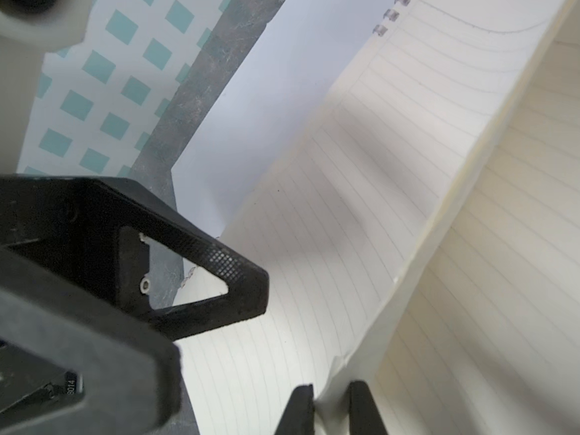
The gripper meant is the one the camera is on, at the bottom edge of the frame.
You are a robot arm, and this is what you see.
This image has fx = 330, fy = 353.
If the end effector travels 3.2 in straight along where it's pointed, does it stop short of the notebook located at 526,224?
no
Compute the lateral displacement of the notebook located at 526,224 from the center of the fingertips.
right: 0.067 m
